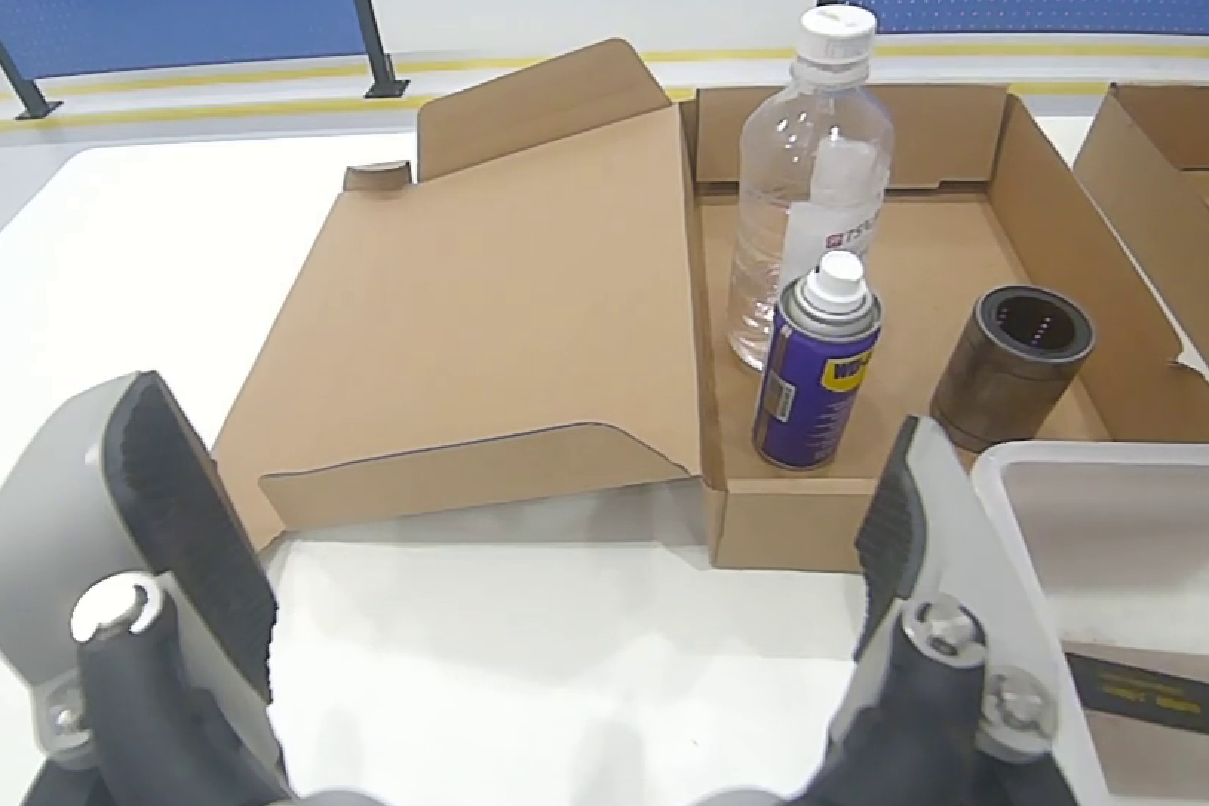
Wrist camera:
Would a block dropped immediately to the image-left of the blue spray can near (827, 321) crowd the space between the blue spray can near (827, 321) and the dark cylinder near (1024, 343)?
Answer: no
To set a sponge in the same half of the image as the blue spray can near (827, 321), should the robot put it in the left or right half?
Answer: right
Reading the image from its left edge, does the bottle near (813, 153) come later than the dark cylinder near (1024, 343)?
Answer: no
In a top-to-bottom list of what's in the photo, would the bottle near (813, 153) be placed ahead of the dark cylinder near (1024, 343)?
Answer: yes
